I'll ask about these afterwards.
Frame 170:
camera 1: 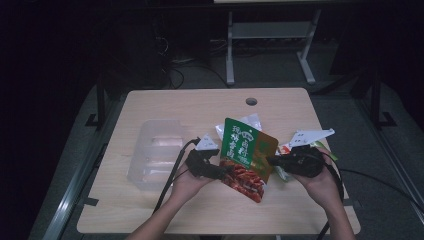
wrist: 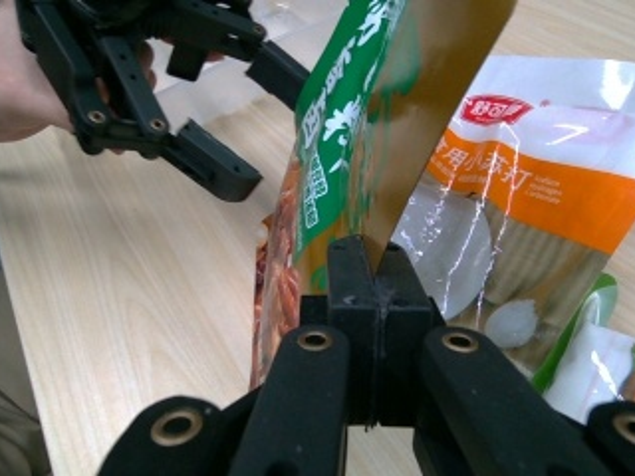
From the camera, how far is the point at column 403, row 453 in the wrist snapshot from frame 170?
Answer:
20.7 cm
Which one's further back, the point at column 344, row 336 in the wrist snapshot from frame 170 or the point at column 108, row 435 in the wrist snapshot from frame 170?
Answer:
the point at column 108, row 435 in the wrist snapshot from frame 170
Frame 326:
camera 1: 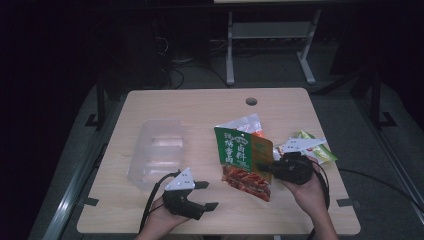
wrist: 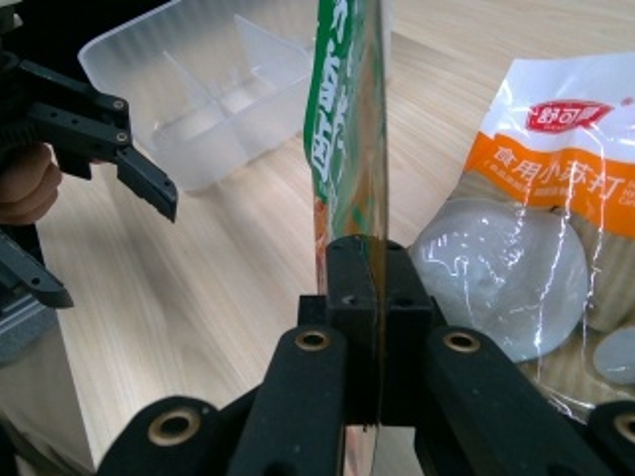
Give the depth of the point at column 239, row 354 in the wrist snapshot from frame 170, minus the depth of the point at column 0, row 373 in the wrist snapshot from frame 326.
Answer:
-15.3 cm
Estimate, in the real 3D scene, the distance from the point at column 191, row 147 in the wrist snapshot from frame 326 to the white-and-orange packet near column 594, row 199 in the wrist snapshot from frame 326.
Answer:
25.6 cm
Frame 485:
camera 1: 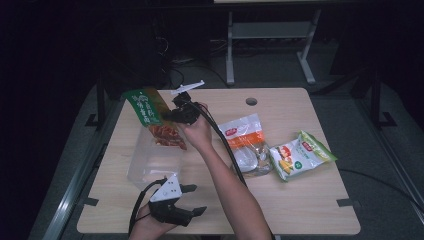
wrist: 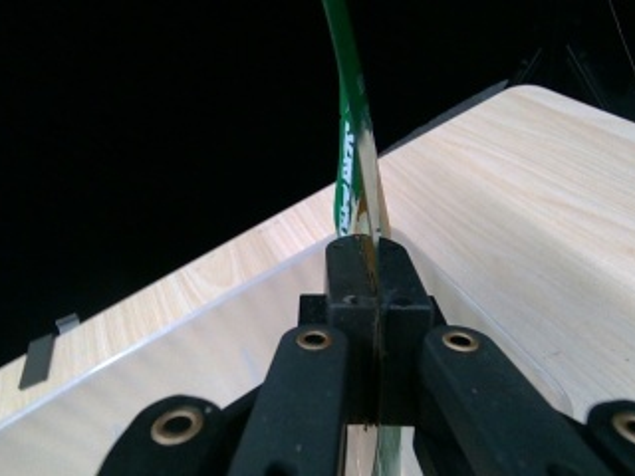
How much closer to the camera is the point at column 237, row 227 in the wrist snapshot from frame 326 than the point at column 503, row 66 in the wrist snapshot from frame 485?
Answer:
85.4 cm
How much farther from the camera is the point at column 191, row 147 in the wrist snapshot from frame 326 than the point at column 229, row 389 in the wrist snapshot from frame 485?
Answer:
6.4 cm
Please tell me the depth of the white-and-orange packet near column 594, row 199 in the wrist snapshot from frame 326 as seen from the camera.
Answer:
20.7 cm
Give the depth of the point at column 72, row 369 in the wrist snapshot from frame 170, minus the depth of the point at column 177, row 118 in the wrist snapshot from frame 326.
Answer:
-17.5 cm
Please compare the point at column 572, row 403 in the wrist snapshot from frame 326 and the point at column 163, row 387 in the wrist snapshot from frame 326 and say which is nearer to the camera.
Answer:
the point at column 572, row 403 in the wrist snapshot from frame 326
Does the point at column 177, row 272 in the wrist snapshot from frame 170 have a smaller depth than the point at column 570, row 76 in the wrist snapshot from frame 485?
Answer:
yes
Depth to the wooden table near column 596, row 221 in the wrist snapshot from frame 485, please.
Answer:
30.0 cm
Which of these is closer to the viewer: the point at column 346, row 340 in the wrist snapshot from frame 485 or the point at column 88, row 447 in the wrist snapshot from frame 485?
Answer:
the point at column 346, row 340 in the wrist snapshot from frame 485
